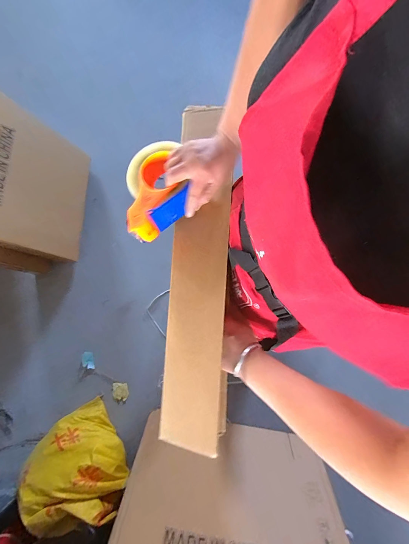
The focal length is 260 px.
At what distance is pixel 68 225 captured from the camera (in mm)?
1318

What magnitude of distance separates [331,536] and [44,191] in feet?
5.777

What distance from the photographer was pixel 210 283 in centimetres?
44.6

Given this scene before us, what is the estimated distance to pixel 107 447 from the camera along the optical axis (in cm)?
102.1

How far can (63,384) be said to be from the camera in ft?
4.564

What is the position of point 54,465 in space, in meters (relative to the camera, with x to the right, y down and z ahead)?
(-0.580, 0.752, 0.979)

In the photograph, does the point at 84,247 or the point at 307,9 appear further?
the point at 84,247

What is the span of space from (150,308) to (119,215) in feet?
1.818

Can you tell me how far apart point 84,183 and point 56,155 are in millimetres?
172

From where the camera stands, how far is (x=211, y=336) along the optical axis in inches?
16.45

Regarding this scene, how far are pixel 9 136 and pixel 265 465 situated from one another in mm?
1698

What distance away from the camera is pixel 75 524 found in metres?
0.982

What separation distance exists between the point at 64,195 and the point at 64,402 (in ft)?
3.562

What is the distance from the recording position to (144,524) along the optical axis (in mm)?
805

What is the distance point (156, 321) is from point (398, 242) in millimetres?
1178

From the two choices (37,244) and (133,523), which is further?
(37,244)

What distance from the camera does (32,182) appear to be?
1139 millimetres

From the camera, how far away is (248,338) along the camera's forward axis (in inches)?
16.75

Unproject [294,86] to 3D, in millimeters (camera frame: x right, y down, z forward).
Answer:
(61, -127, 178)

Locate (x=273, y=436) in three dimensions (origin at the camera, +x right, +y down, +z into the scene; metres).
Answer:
(0.304, 0.723, 1.131)

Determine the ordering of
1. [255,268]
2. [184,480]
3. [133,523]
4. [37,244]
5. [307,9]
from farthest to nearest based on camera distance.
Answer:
[37,244], [184,480], [133,523], [255,268], [307,9]

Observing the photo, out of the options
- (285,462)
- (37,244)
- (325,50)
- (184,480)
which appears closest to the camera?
(325,50)

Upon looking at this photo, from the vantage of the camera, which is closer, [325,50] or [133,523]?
[325,50]
